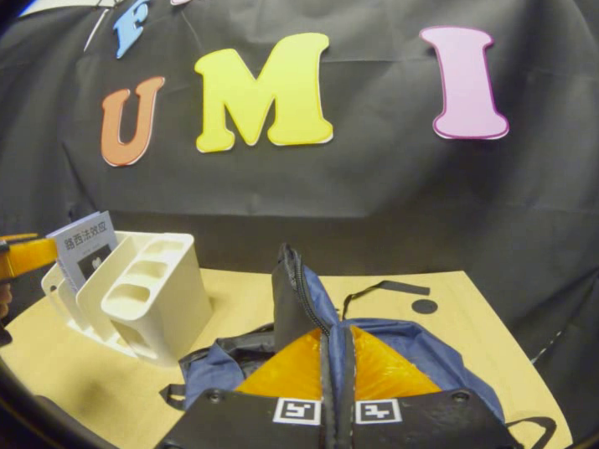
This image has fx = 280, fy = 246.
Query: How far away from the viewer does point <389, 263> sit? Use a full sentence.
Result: From where the picture was taken, point <389, 263> is about 633mm away.
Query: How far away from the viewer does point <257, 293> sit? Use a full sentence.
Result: From where the picture was taken, point <257, 293> is about 624mm away.
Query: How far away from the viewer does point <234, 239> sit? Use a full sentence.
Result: From where the picture was taken, point <234, 239> is about 692mm away.
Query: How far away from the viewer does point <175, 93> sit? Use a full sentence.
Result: From where the picture was taken, point <175, 93> is about 642mm away.
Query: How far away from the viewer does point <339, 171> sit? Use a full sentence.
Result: From where the picture was taken, point <339, 171> is about 564mm away.
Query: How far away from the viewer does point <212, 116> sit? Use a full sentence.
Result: From where the picture was taken, point <212, 116> is about 623mm away.
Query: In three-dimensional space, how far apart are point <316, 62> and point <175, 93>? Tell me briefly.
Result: From point <316, 62> to point <175, 93> it is 410mm.
